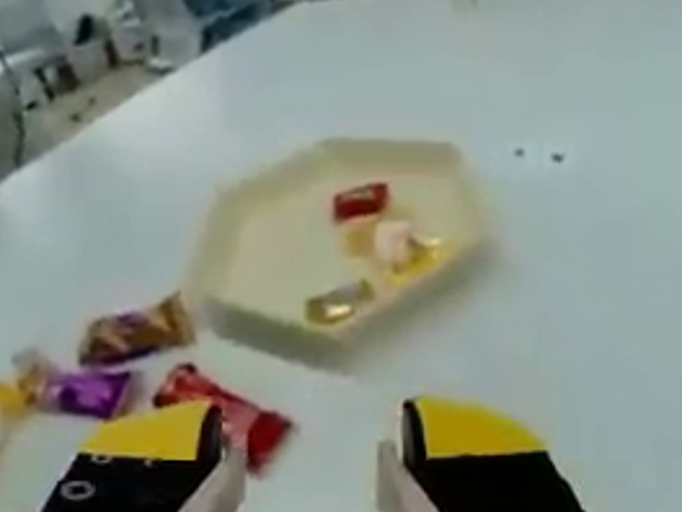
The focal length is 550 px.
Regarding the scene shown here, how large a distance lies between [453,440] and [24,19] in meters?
5.082

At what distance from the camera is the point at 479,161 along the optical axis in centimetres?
43.1

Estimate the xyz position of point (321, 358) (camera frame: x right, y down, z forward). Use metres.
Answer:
(-0.011, 0.060, 0.314)

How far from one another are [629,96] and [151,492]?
1.667ft

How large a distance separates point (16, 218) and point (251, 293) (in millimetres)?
396

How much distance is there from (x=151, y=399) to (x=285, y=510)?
0.121 meters

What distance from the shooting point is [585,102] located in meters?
0.462

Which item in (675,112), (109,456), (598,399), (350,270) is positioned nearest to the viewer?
(109,456)

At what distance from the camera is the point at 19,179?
68.5 centimetres

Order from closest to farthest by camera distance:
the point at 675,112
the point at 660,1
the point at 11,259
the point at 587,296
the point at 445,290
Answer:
the point at 587,296, the point at 445,290, the point at 675,112, the point at 11,259, the point at 660,1

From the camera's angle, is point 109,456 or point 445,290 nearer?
point 109,456

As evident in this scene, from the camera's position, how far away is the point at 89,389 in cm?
30.7

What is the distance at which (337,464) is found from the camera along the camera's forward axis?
0.256 metres

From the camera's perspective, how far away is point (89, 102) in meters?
3.784

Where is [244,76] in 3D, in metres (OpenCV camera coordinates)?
(-0.145, -0.266, 0.775)

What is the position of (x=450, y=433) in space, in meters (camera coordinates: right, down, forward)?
(0.020, 0.033, 0.097)

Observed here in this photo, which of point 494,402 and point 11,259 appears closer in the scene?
point 494,402

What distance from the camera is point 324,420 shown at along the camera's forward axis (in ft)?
0.914

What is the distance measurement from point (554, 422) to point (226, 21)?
1.947 metres

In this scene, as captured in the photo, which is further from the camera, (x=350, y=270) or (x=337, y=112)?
(x=337, y=112)

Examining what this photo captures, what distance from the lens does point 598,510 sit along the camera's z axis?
0.199 m

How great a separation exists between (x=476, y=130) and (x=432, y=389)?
0.276 metres

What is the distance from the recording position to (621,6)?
2.097 feet
